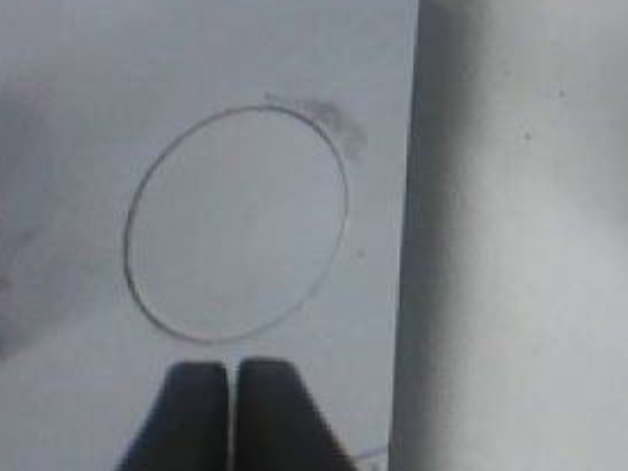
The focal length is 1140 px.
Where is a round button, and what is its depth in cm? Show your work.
Location: (236, 222)
Endpoints: (145, 317), (329, 132)
Size in the image = sqrt((329 - 145)^2 + (317 - 132)^2) = 261 px
True size ≈ 3.6 cm
Distance from the camera = focal length * true size / size in the image = 1140 * 3.6 / 261 = 15.7 cm
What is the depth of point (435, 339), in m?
0.201
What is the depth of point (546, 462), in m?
0.177
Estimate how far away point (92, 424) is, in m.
0.159
